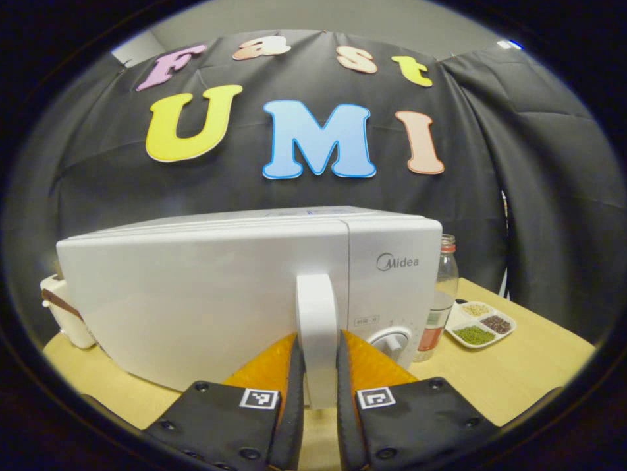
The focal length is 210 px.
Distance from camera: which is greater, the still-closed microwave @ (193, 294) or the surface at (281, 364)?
The still-closed microwave @ (193, 294)
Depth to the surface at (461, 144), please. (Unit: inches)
27.3 in
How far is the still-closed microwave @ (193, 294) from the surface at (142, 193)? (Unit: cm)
62.9 cm
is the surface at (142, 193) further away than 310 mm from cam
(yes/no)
Yes
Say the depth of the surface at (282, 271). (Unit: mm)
137 mm
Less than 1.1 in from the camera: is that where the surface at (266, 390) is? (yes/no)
No
